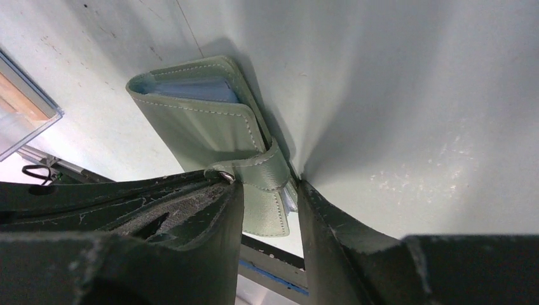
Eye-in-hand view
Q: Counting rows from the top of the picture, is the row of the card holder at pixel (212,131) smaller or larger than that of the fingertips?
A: smaller
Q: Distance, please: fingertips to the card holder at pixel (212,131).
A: 0.05 m
